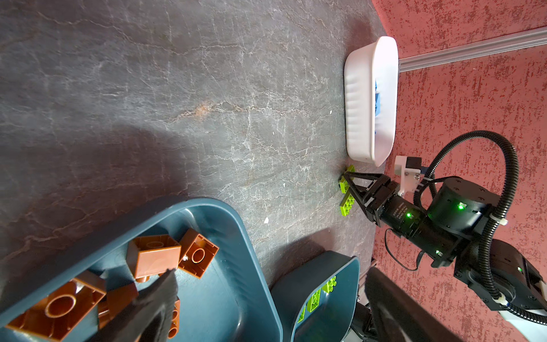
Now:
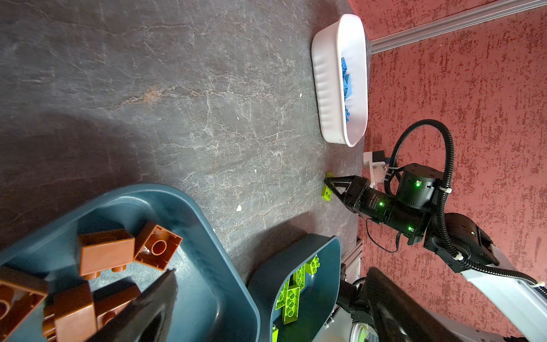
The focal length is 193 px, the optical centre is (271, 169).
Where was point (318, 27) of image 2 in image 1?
[353, 46]
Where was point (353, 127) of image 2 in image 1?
[379, 146]
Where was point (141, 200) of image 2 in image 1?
[186, 209]
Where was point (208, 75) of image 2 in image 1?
[251, 92]
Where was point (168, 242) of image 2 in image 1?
[206, 251]
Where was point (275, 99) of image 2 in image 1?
[308, 116]
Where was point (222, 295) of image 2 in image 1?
[245, 306]
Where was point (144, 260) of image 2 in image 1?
[185, 267]
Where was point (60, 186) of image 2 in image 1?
[121, 191]
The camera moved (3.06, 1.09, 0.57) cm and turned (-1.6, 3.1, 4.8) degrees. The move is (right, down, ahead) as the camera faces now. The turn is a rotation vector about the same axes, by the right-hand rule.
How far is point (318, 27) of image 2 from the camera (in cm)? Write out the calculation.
Match in image 1: (353, 46)
Lens distortion: small, but non-square pixels can throw off triangulation
Depth by eye ≈ 41.5 cm
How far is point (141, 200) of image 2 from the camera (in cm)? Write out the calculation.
Match in image 1: (186, 209)
Lens distortion: small
Without the rotation = (186, 209) rotated by (1.6, -3.1, -4.8) degrees = (177, 212)
Shift in x = 177 - 141 = 36 px
Pixels from centre = 177 - 271 = -94 px
Depth = (focal length * move right - pixels from centre * move ahead) / shift = (193 * 3.06 - (-94) * 0.57) / 36 = (590.58 - (-53.58)) / 36 = 644.16 / 36 = 17.9 cm
